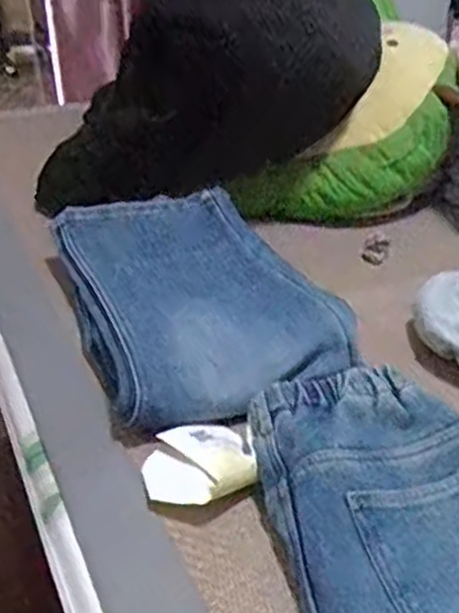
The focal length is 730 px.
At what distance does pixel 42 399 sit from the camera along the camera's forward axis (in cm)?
104.3

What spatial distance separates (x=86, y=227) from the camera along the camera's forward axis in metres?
0.850

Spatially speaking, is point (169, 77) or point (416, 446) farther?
point (169, 77)

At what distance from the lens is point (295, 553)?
1.507 feet

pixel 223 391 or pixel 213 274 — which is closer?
pixel 223 391

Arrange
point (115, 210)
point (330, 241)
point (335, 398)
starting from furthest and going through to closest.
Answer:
point (330, 241) > point (115, 210) > point (335, 398)

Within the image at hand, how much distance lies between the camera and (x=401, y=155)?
98.2 centimetres

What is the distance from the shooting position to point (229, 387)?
615 millimetres

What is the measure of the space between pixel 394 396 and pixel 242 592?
191 mm

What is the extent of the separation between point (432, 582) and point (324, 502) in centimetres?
8.4

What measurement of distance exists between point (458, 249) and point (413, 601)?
59.0 cm

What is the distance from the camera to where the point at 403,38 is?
1.056 m

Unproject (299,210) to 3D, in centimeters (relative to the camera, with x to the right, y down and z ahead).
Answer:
(9.5, -12.9, 101.0)

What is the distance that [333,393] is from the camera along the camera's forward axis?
55.6cm

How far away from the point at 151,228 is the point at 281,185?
237mm

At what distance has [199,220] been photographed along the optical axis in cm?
87.3

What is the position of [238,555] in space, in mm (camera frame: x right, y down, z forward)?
(7, 174, 495)

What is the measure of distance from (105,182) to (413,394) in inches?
23.69

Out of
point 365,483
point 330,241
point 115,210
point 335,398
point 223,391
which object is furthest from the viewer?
point 330,241

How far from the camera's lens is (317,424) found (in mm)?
527

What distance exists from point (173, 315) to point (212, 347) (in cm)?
7.0

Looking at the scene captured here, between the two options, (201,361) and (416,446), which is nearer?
(416,446)

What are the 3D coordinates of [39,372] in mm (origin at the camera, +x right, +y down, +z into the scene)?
(-272, 96, 1035)
